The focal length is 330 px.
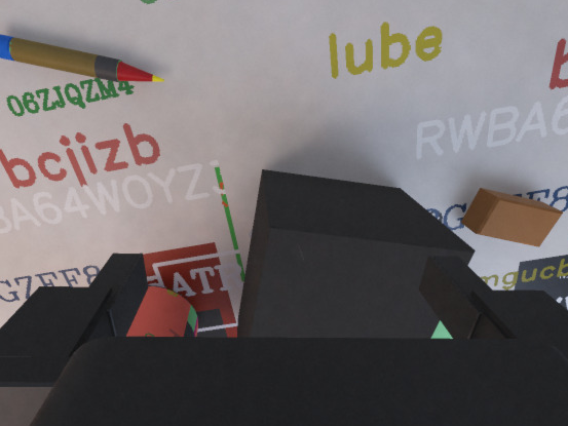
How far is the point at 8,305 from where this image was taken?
0.249m

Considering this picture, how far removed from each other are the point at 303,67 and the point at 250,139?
54 millimetres

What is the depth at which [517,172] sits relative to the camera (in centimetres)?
24.6

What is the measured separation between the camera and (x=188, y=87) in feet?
0.648

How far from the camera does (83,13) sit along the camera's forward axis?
0.576ft

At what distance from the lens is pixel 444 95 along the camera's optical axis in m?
0.217

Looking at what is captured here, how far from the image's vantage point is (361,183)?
0.234 m

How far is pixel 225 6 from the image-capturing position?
7.20 inches

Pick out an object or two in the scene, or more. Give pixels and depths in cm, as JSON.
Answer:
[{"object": "block", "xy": [510, 218], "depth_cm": 23.6}, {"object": "box", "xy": [340, 261], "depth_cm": 15.8}, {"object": "marker", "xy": [68, 60], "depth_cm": 17.3}]

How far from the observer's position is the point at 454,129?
22.7cm

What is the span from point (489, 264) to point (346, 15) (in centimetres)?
21.7

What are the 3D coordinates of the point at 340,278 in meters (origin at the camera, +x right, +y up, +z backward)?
(0.027, -0.032, -0.162)

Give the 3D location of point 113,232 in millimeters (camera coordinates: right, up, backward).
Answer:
(-128, -15, -232)
